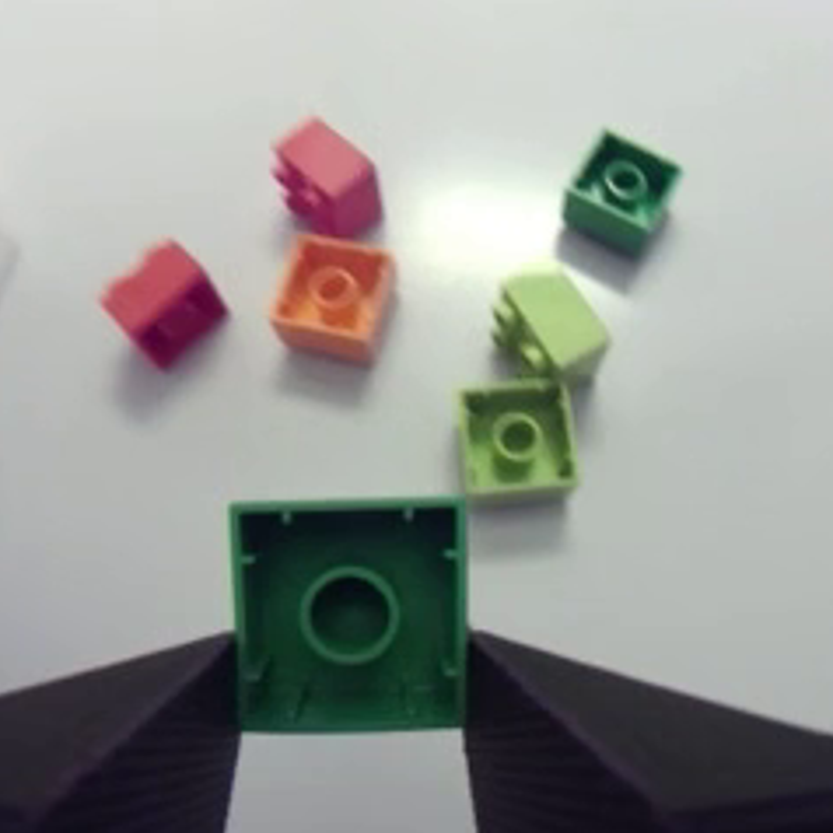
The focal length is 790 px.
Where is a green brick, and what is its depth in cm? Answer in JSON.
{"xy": [348, 565], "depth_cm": 11.3}
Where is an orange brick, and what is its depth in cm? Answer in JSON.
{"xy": [330, 306], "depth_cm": 24.1}
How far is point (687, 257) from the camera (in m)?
0.254
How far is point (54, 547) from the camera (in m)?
0.251
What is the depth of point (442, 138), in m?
0.280
